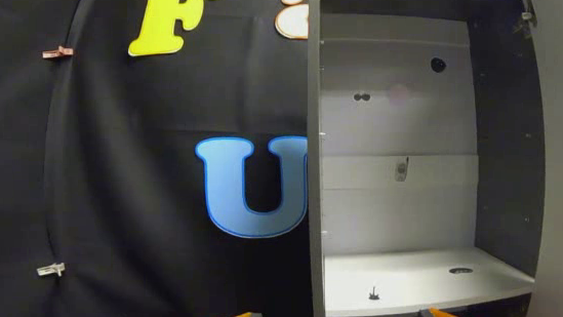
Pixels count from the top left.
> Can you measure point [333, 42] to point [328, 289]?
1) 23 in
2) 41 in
1
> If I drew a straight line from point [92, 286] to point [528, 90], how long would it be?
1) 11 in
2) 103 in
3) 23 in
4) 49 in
4
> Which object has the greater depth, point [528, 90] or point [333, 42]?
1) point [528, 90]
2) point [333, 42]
2
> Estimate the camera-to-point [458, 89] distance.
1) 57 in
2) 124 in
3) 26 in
3
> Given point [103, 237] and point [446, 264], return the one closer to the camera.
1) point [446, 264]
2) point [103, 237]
1
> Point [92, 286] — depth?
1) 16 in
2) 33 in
2
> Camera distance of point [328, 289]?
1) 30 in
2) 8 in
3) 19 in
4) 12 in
3
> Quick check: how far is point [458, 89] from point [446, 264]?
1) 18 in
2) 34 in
1
